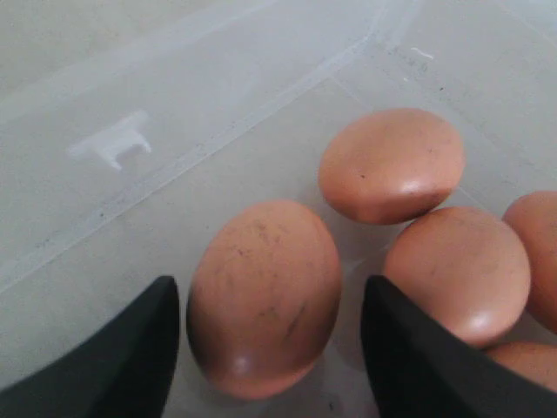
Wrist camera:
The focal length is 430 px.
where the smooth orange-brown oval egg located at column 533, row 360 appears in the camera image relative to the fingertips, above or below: below
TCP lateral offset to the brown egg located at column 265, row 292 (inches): left: 0.1
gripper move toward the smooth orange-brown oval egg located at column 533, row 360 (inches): right: 2.7, down: 0.5, back: 0.4
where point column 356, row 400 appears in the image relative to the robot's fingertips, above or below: below
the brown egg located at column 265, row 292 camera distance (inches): 4.0
